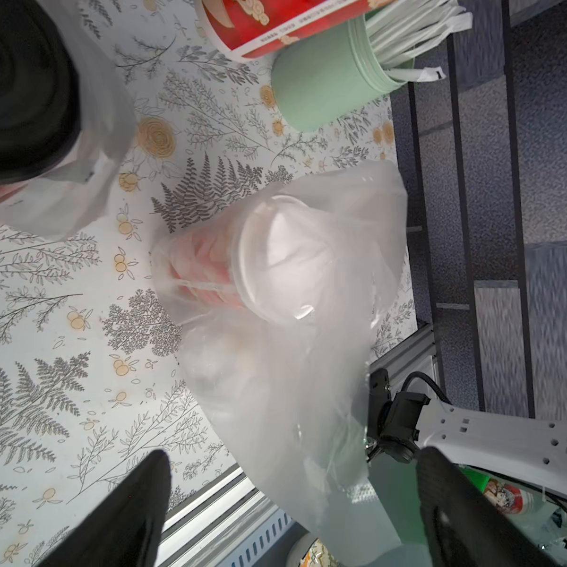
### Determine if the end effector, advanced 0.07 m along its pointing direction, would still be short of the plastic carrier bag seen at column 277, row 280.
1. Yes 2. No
1.

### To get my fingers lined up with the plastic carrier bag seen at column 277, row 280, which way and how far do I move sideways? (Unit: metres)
0.007 m to the left

